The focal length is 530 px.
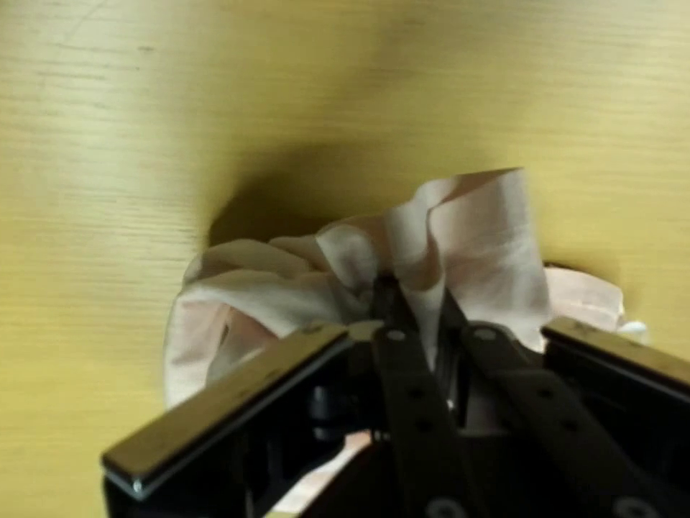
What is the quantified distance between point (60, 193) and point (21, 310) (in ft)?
0.261

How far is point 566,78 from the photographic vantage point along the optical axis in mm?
253

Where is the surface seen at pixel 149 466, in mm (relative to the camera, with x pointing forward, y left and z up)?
(82, 31, -33)

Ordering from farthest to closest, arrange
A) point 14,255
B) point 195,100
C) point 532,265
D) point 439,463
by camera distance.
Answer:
1. point 14,255
2. point 195,100
3. point 532,265
4. point 439,463

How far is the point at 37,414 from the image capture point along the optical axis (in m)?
0.328

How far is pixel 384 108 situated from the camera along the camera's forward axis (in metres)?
0.248

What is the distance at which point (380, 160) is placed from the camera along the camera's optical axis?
0.263 metres

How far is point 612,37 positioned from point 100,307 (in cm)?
29.1

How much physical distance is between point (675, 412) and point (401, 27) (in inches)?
7.22

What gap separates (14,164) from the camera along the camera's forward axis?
23.8cm

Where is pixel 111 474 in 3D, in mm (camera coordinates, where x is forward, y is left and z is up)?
(80, 36, -33)

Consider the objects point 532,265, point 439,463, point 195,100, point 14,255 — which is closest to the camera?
point 439,463

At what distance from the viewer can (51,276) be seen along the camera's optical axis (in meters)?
0.274

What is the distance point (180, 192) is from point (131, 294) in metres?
0.071

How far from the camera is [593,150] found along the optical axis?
0.277 metres

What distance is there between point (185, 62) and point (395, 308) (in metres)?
0.151

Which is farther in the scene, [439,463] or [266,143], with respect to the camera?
[266,143]

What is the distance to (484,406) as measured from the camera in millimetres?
117

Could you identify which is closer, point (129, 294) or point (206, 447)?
point (206, 447)

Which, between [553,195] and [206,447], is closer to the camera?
[206,447]

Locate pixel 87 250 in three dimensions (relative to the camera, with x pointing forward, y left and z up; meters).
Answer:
(0.268, 0.133, 0.004)

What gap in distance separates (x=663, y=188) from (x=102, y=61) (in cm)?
29.0

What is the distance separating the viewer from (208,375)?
186mm
